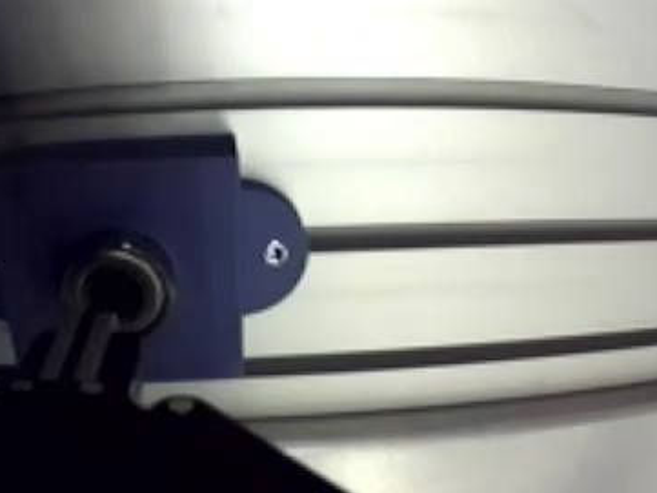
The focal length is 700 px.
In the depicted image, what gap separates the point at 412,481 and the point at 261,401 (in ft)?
0.24

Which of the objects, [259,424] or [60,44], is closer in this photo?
[60,44]

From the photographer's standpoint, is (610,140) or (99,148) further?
(610,140)

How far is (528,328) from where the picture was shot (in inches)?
10.45

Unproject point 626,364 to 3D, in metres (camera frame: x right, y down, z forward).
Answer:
(0.133, 0.050, 0.285)

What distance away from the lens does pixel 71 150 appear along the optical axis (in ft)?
0.65

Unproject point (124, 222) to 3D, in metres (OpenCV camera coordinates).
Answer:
(-0.058, -0.007, 0.195)

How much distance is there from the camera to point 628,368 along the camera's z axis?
0.28 metres

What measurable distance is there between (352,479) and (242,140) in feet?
0.46

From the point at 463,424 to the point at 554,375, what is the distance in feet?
0.15

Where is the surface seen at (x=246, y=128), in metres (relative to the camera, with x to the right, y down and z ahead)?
(-0.025, -0.037, 0.216)

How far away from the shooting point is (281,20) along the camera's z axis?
20.4 cm

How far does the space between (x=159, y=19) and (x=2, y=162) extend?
2.52 inches

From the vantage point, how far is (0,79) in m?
0.20

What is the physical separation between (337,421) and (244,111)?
0.12 metres

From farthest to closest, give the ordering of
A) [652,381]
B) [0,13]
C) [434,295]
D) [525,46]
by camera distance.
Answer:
1. [652,381]
2. [434,295]
3. [525,46]
4. [0,13]

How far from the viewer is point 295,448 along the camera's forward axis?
25.9 cm

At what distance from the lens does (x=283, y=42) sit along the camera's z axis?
8.13 inches

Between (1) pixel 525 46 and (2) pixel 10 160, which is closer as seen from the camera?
(2) pixel 10 160

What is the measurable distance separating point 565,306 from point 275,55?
14.7 centimetres

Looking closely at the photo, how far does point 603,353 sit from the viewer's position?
27.9 centimetres

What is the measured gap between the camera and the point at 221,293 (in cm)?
20.9

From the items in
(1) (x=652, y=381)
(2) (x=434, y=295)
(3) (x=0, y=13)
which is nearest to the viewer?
(3) (x=0, y=13)
